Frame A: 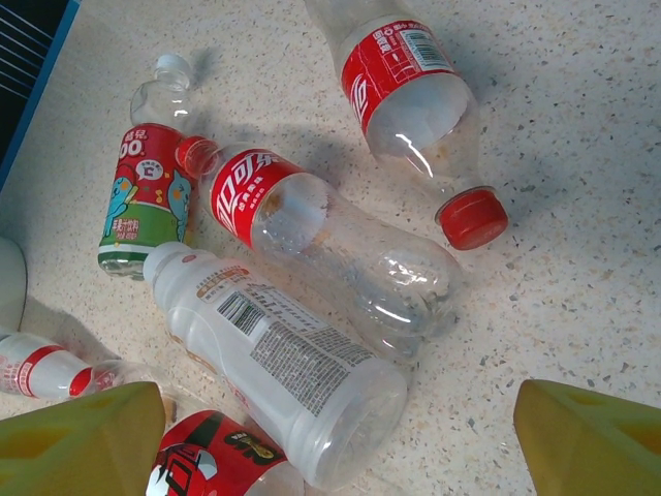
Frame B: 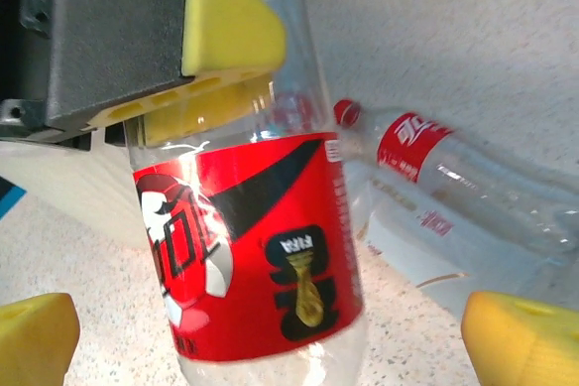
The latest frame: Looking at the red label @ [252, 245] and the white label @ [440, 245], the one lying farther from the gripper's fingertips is the white label.
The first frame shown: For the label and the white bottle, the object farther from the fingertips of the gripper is the label.
